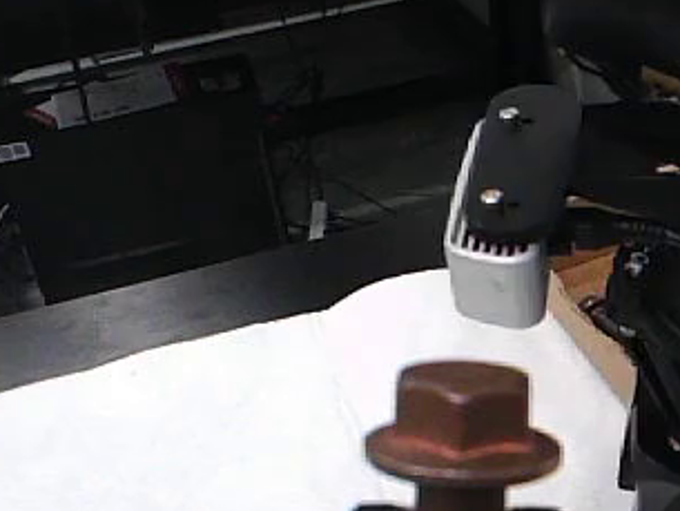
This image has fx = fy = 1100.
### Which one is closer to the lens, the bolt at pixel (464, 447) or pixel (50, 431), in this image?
bolt at pixel (464, 447)

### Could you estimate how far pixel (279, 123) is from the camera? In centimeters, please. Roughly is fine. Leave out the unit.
228

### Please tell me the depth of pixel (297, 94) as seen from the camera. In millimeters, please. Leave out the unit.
2422

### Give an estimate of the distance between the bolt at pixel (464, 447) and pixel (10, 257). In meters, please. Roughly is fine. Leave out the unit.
2.04

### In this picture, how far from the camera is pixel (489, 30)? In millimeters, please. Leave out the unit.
2506

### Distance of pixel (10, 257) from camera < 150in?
yes

